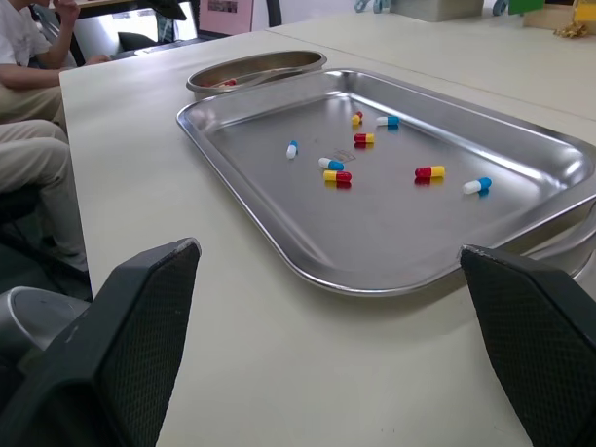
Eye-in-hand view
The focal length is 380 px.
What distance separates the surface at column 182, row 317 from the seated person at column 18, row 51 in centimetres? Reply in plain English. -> ~177.8 centimeters
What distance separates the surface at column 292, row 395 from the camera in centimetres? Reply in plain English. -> That's 14.2 centimeters.
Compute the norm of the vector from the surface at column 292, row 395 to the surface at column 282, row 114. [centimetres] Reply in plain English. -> Around 30.4 centimeters.
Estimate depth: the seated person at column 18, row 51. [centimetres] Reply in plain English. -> Around 139.7 centimeters.
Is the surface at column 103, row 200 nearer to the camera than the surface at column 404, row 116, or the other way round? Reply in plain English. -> The surface at column 103, row 200 is nearer.
